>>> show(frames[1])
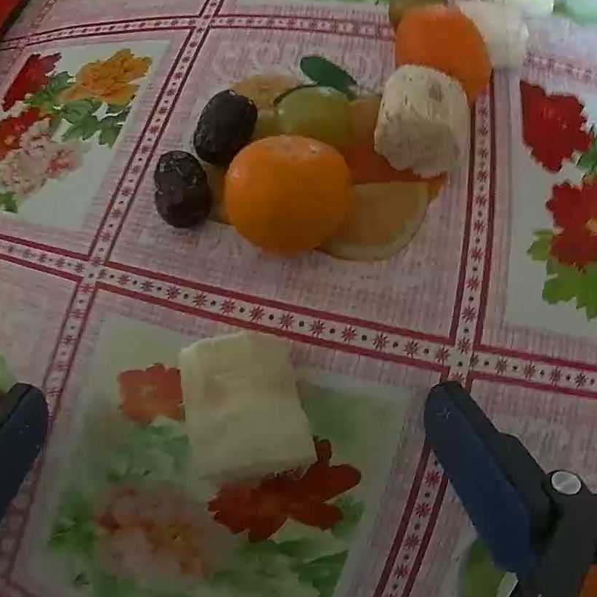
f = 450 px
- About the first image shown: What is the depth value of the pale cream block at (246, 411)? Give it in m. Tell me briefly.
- Maybe 0.101 m.
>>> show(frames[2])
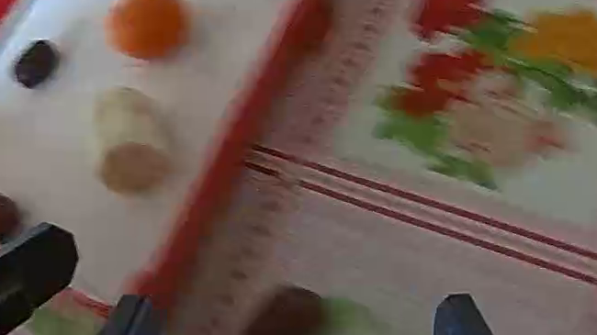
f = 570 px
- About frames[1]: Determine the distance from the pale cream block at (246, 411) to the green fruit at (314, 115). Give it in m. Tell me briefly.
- Roughly 0.089 m.
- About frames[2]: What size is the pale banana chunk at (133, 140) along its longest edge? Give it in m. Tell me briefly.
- 0.043 m, roughly.
